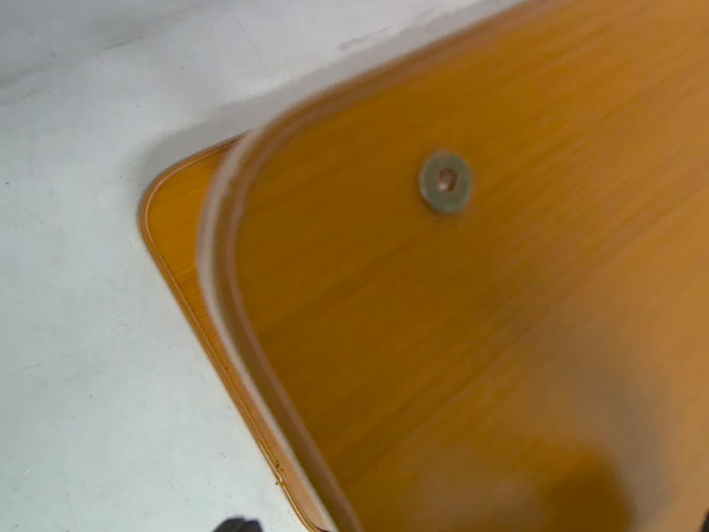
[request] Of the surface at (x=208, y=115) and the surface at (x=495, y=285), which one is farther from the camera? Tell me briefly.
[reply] That's the surface at (x=208, y=115).
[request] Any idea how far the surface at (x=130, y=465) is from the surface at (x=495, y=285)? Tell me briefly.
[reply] Best guess: 6.3 in.
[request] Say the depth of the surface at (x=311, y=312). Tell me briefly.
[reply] Maybe 2.8 in.
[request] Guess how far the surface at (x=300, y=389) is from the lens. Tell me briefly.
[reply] Roughly 2.8 in from the viewpoint.
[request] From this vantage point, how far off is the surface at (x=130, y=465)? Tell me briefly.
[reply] About 8.0 in from the camera.
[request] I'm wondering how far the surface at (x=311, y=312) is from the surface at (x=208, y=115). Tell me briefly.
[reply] It's about 5.8 in.
